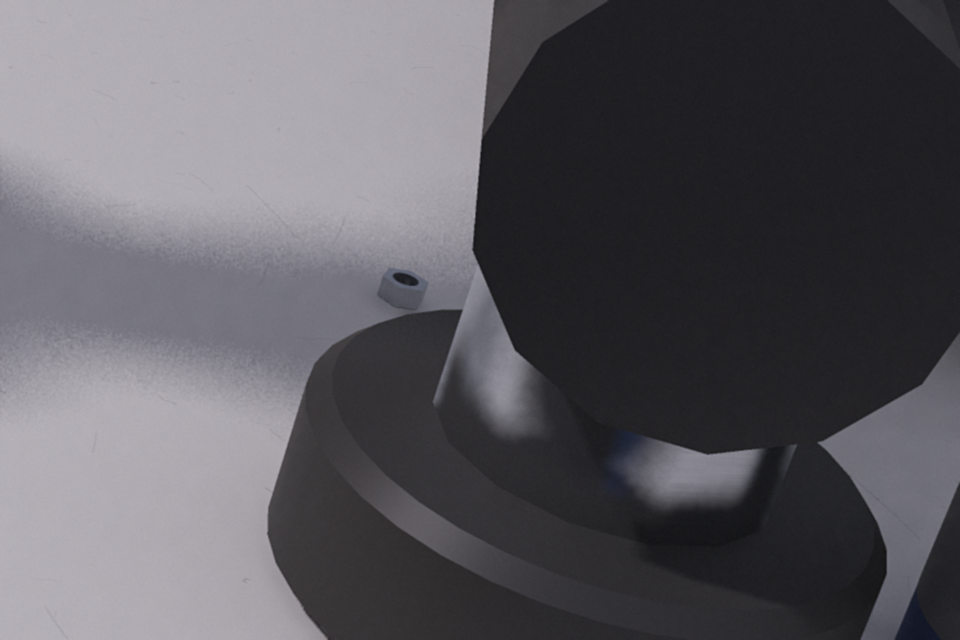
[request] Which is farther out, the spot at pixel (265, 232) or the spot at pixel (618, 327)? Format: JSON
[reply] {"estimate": "spot at pixel (265, 232)"}
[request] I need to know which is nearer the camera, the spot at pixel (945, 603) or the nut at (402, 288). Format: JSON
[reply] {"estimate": "spot at pixel (945, 603)"}
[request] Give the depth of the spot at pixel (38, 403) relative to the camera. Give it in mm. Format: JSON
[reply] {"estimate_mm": 579}
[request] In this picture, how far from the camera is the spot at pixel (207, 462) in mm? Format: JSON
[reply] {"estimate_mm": 577}
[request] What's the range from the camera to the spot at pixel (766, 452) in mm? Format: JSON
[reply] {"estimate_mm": 527}
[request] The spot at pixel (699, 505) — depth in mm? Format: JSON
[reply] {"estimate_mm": 524}
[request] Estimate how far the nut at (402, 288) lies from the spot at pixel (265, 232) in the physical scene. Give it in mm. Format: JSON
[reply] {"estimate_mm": 39}
